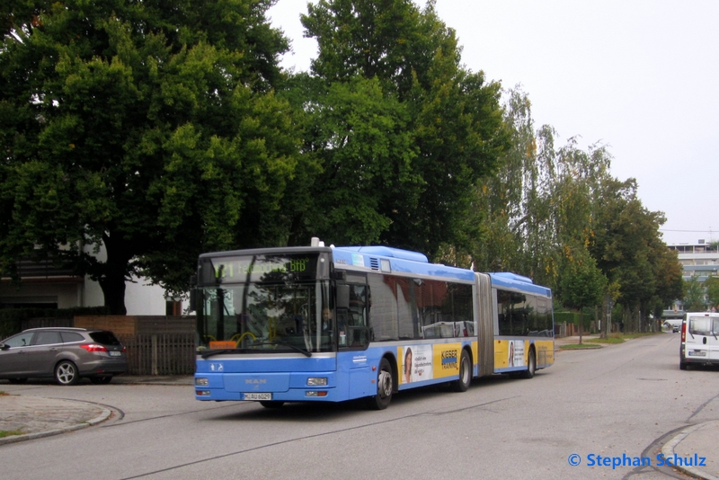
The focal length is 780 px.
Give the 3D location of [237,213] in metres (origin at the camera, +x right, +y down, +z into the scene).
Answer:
(-3.32, -0.72, 21.28)

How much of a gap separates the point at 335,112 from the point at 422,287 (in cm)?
1112

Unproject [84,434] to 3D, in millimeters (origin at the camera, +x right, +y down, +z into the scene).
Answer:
(-4187, 2967, 11922)

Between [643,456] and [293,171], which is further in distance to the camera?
[293,171]

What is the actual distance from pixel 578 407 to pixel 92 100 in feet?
47.3

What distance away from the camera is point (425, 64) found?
29.6m

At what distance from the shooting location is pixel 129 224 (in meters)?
21.8

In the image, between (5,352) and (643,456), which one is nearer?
(643,456)

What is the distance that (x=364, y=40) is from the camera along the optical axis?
96.9 feet

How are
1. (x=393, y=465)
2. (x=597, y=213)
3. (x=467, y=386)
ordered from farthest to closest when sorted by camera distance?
1. (x=597, y=213)
2. (x=467, y=386)
3. (x=393, y=465)

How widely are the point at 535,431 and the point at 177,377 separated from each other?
13.7m

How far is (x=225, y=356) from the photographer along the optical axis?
42.7 ft

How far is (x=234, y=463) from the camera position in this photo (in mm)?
8820

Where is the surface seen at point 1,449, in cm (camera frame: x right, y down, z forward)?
(-485, 284, 1059)

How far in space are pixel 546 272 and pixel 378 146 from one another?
18.0m

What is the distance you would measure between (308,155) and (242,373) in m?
13.6

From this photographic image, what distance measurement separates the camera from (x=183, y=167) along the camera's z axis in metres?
20.5

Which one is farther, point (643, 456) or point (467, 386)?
point (467, 386)

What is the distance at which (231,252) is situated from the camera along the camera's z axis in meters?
13.4

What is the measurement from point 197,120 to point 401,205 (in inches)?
362

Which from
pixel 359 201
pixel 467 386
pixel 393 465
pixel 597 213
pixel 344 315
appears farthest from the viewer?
pixel 597 213

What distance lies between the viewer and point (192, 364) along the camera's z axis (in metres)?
23.2

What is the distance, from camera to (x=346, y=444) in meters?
10.1
